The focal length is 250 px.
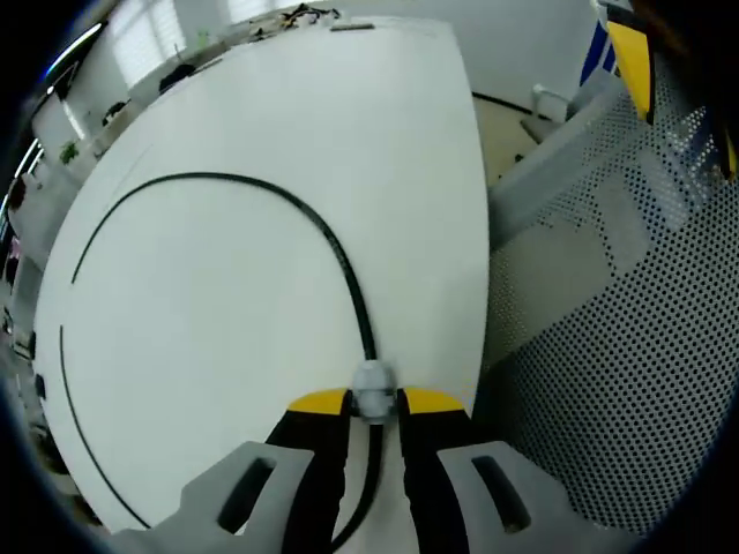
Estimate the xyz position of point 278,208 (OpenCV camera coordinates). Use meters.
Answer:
(-0.069, -0.052, 0.165)

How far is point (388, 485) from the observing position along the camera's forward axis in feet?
0.309

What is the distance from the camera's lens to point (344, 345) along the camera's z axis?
126 mm

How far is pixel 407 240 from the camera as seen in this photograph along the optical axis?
15.0cm

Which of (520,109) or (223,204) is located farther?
(520,109)

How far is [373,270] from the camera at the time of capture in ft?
0.467

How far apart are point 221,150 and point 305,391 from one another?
261mm

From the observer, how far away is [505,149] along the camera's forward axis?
4.564 ft

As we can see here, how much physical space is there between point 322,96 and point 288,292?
25.8 cm

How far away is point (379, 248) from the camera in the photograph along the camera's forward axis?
0.148 metres

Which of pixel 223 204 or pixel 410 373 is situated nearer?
pixel 410 373

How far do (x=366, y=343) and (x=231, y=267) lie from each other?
105 millimetres

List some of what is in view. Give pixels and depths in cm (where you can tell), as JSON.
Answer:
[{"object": "pale cable gland", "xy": [372, 389]}, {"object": "black cable", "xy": [298, 203]}, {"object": "white table", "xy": [232, 347], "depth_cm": 12.7}]

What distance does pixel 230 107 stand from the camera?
0.855ft

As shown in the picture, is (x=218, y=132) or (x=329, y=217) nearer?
(x=329, y=217)

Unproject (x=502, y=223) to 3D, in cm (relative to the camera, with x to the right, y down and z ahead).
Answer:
(10.0, -4.3, 16.7)

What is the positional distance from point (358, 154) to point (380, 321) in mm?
139

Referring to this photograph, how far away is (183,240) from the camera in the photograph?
0.161 m
